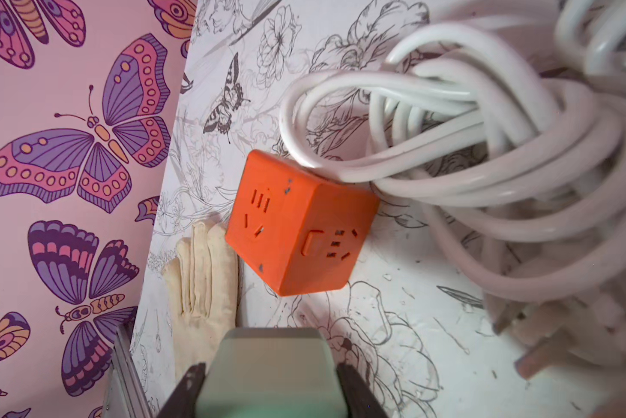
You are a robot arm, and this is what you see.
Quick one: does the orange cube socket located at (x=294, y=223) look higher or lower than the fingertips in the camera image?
Higher

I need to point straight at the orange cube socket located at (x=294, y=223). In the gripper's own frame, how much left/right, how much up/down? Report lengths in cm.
Right 1.0 cm, up 2.3 cm

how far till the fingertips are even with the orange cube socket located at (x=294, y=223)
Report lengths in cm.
About 6.2 cm

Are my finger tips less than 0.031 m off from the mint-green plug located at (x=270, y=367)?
Yes

